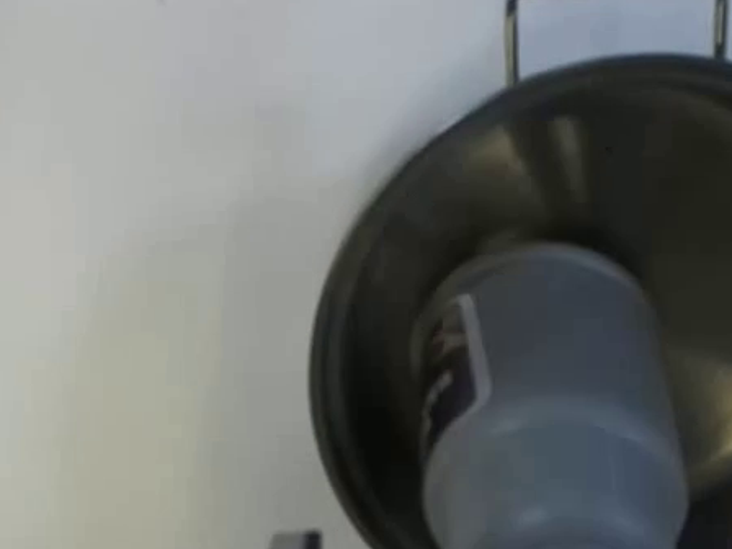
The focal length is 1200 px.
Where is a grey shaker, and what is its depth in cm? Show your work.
Position in the image: (561, 419)
Edges: (421, 453), (680, 445)
Size in pixels = sqrt((680 - 421)^2 + (453 - 445)^2) = 259 px
Actual size: about 3.9 cm
Depth = focal length * actual size / size in pixels = 1200 * 3.9 / 259 = 18.1 cm
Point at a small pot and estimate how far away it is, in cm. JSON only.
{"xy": [718, 190], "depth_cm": 19.8}
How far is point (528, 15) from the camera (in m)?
0.20
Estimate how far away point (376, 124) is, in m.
0.21
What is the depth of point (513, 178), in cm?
19.7
